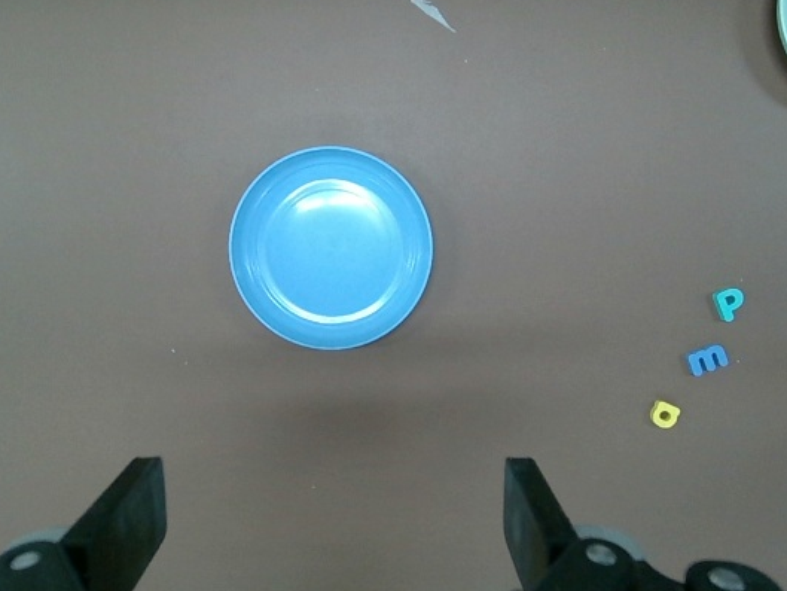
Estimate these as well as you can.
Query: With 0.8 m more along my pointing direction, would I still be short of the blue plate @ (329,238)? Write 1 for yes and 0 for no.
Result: 0
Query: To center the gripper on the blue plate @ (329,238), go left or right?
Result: It's left for the blue plate @ (329,238).
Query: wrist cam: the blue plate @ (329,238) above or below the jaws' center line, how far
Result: Target offset 0.039 m up.
